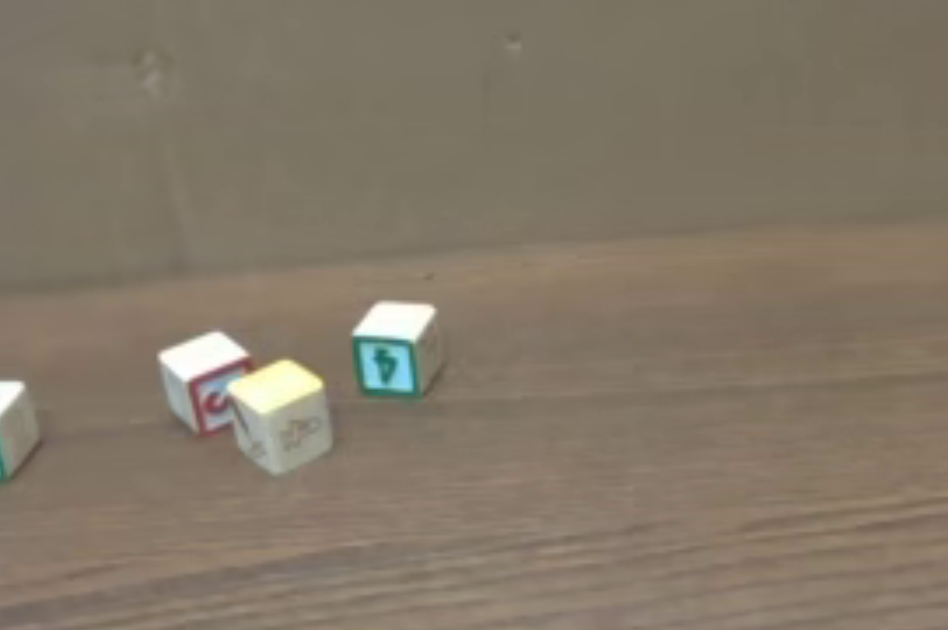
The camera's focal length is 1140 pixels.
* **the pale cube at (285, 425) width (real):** 1.5 inches
